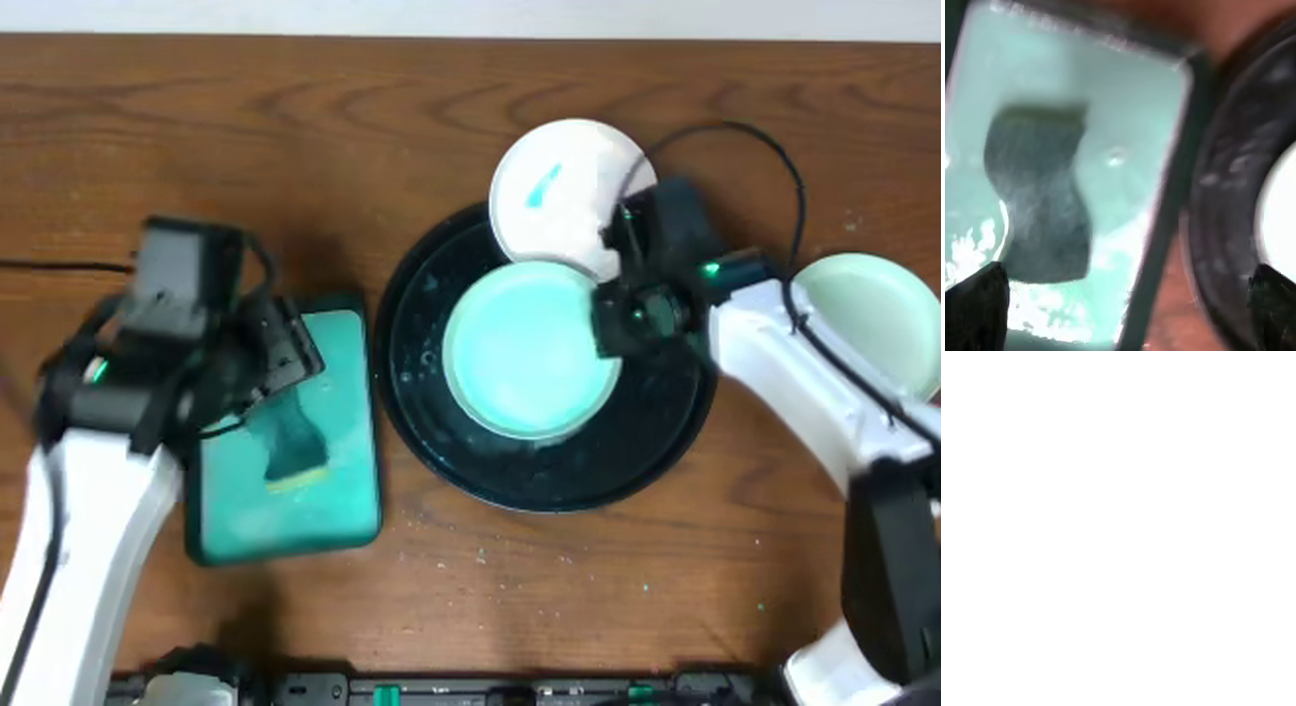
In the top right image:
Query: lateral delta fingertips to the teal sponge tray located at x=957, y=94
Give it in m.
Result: Left by 0.12 meters.
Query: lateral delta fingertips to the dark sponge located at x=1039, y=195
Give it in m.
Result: Left by 0.07 meters.
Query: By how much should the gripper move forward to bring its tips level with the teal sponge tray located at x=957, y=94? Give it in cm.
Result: Around 17 centimeters.
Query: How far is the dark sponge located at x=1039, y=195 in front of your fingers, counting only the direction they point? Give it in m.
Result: Around 0.15 meters.
